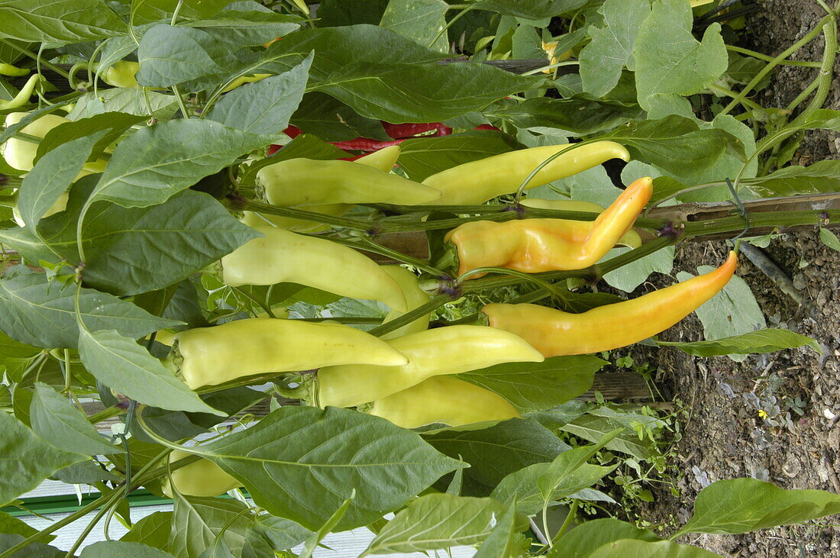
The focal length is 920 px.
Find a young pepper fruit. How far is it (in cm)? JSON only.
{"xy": [607, 317], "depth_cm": 57.3}
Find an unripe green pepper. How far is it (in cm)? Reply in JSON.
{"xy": [271, 349], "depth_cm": 48.4}
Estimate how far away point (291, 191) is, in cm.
50.5
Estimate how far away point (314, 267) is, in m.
0.50
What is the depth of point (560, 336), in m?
0.57
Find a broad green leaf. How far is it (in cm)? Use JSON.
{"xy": [329, 465], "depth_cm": 46.7}
